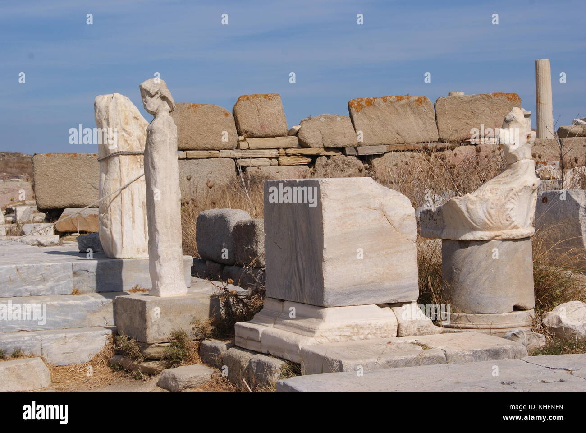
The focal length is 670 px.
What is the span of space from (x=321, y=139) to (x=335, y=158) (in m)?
0.44

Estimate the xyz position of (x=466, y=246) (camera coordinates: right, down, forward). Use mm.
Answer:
(1411, 243, 5457)

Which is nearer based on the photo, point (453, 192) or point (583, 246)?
point (583, 246)

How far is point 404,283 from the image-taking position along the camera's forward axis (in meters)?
5.02

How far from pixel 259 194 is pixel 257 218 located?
1.03 metres

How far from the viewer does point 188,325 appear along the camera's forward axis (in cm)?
580

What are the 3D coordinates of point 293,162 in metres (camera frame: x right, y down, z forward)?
(0.00, -0.96, 11.93)

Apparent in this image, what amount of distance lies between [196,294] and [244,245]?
158cm

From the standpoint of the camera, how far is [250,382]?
4957 mm

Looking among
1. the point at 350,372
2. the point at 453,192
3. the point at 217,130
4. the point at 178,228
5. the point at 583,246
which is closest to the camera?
the point at 350,372

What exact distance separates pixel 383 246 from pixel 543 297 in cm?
195

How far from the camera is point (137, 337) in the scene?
582 centimetres

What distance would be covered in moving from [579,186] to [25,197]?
13.7 m

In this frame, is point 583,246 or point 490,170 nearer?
point 583,246

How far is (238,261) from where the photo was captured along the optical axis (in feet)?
26.0

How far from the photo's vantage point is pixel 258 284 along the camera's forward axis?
682cm

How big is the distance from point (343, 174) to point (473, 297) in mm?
6280

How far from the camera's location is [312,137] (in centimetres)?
1189

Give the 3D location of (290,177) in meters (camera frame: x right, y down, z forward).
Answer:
(-0.03, -0.67, 11.45)

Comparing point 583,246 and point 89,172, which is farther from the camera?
point 89,172

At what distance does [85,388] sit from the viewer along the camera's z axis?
5637 millimetres

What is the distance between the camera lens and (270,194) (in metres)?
5.37
